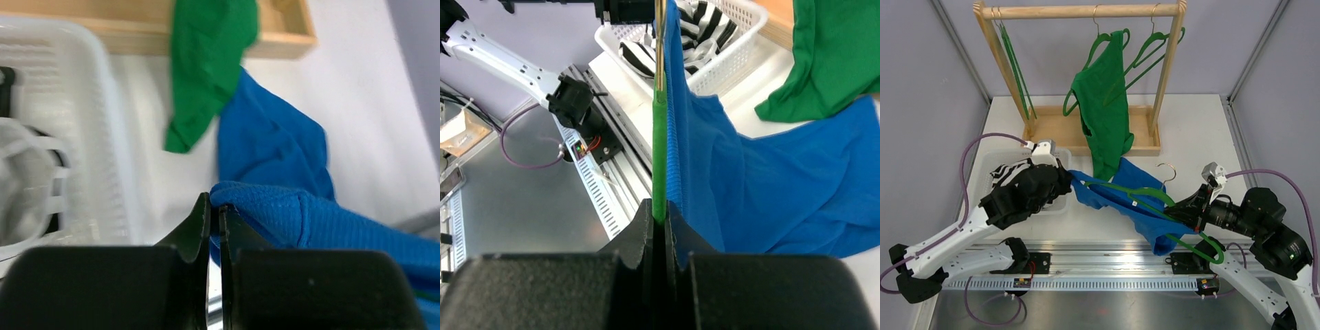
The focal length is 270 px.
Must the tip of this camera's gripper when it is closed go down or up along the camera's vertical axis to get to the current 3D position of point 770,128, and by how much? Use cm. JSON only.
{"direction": "up", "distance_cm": 9.2}

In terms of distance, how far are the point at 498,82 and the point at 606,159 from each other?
44.1 cm

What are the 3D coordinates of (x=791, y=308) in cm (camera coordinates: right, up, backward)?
(1.4, -1.6, -3.0)

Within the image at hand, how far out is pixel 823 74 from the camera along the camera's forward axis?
418 millimetres

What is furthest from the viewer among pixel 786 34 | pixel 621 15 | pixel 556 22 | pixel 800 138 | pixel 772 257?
pixel 556 22

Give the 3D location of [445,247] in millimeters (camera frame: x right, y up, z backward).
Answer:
(-540, -199, -662)

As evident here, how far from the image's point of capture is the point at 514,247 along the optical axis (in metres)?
0.589

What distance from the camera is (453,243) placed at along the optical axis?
0.669m

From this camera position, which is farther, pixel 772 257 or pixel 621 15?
pixel 621 15

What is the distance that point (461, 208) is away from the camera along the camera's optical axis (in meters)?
0.722

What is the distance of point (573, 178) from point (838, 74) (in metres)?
0.545

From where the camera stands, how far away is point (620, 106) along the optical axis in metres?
0.666

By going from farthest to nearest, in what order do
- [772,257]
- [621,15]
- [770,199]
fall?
[770,199], [621,15], [772,257]

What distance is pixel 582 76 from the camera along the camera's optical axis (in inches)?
31.28

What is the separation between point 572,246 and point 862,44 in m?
0.594

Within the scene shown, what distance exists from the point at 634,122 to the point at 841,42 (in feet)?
1.343

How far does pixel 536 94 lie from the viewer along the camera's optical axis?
51.9 centimetres

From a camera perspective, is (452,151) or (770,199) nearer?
(770,199)

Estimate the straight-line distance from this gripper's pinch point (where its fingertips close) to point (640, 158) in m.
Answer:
0.429

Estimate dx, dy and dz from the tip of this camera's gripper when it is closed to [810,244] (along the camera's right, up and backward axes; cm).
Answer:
(20.1, -8.4, -21.0)

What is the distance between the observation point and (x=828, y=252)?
355mm

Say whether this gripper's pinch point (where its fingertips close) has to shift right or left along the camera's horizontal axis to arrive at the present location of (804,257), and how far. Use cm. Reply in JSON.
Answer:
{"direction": "right", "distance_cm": 2.0}

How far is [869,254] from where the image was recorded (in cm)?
35.4

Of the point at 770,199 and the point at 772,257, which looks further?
the point at 770,199

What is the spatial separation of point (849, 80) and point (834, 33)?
7.2 centimetres

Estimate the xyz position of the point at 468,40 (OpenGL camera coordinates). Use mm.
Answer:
(-337, 221, -462)

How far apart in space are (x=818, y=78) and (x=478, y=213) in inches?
31.84
